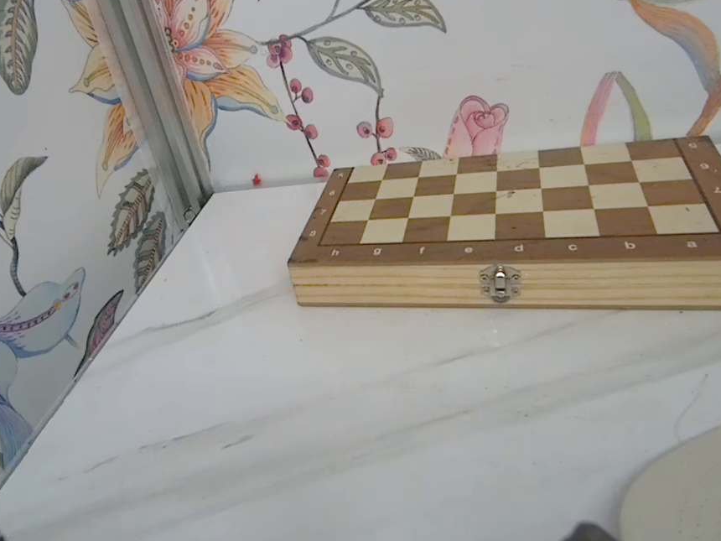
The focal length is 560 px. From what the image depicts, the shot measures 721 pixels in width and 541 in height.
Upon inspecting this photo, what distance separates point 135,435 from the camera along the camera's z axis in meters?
0.29

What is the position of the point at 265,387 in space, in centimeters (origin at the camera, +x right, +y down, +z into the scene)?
(-5.3, 5.8, 30.1)

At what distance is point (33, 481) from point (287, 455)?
13.5 cm

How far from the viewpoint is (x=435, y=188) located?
1.220ft

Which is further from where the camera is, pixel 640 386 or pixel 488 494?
pixel 640 386

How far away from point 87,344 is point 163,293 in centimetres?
10.2

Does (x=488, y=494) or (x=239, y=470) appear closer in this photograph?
(x=488, y=494)

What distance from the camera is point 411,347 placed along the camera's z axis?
1.008ft

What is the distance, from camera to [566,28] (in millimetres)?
435

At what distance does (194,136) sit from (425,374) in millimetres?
353

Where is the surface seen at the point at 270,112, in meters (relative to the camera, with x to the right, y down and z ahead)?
(-0.086, -0.137, 0.509)

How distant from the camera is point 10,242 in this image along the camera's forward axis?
0.37 m

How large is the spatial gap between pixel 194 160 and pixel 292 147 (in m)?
0.10

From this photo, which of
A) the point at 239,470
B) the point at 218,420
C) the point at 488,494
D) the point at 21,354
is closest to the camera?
the point at 488,494

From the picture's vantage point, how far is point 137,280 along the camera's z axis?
19.59 inches

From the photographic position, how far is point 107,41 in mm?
462

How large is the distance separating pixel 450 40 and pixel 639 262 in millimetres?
241

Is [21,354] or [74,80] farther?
[74,80]

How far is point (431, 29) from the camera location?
449 millimetres

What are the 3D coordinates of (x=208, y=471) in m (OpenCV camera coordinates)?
(-0.074, 0.089, 0.266)

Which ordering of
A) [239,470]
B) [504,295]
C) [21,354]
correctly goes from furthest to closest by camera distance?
[21,354]
[504,295]
[239,470]

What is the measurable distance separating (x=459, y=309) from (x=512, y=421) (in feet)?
0.25

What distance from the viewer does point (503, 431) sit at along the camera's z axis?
0.26 m
